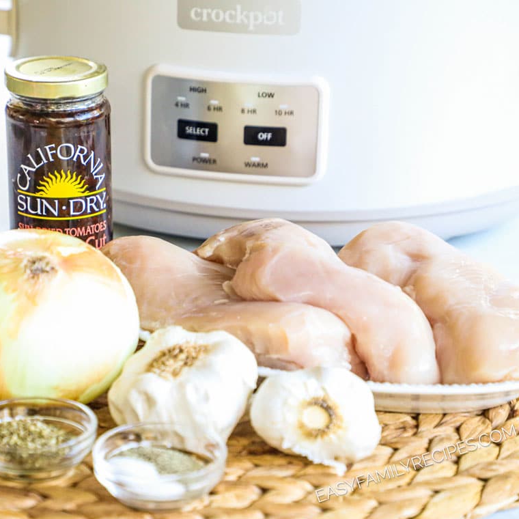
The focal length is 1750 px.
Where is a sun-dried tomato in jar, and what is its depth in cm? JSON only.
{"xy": [59, 147], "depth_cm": 98.4}
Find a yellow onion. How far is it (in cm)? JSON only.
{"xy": [32, 317], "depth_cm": 86.5}
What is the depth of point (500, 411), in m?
0.906
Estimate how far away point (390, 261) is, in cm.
95.5
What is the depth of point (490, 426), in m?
0.893
